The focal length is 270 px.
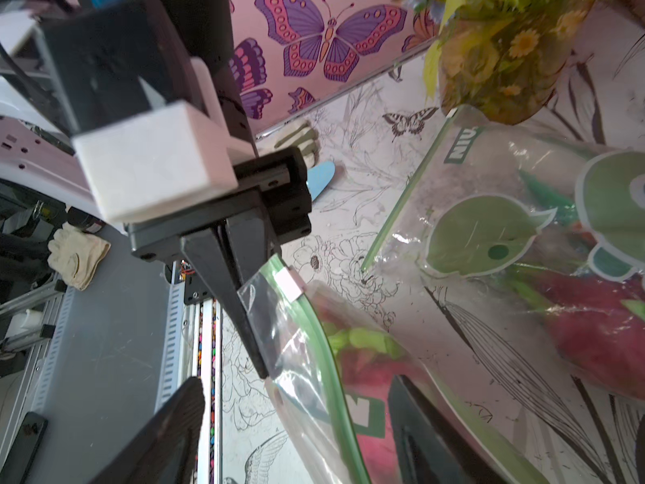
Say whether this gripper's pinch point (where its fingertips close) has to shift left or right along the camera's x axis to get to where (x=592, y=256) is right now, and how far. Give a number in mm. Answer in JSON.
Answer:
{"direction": "right", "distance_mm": 231}

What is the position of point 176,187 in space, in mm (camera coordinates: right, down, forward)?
(-36, -13, 64)

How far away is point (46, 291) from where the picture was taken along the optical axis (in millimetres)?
658

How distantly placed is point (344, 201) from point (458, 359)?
26.6cm

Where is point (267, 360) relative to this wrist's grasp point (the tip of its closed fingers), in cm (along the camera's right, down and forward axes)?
(-1.8, 0.5, 3.6)

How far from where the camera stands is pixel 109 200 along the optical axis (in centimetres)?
6.1

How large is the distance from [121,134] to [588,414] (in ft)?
1.36

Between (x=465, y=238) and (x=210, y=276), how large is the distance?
280 millimetres

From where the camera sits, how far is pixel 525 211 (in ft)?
0.98

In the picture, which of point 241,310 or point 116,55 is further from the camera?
point 241,310

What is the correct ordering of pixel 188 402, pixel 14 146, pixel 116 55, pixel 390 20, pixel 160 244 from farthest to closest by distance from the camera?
pixel 390 20 → pixel 14 146 → pixel 160 244 → pixel 188 402 → pixel 116 55

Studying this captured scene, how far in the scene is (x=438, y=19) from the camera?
0.31 metres

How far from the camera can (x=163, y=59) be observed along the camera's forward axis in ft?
0.20

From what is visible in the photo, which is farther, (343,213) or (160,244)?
(343,213)

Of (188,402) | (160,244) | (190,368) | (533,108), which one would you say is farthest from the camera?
(190,368)

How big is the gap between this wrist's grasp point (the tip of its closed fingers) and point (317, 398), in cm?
2.5

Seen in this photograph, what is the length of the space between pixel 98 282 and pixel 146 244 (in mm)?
693

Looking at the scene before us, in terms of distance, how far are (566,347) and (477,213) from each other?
0.14 m

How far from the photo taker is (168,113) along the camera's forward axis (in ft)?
0.20

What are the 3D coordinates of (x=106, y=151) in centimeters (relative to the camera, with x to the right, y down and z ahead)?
(-5.2, -2.0, 5.9)

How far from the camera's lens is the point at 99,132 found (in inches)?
2.30

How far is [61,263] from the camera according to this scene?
679 millimetres

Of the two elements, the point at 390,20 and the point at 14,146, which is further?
the point at 390,20

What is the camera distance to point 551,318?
268mm

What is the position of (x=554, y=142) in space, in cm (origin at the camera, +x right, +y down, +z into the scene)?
(25.4, -10.2, 32.7)

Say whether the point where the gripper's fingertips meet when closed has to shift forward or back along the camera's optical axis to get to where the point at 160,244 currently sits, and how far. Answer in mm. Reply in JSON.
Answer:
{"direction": "forward", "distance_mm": 35}

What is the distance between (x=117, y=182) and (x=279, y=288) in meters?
0.08
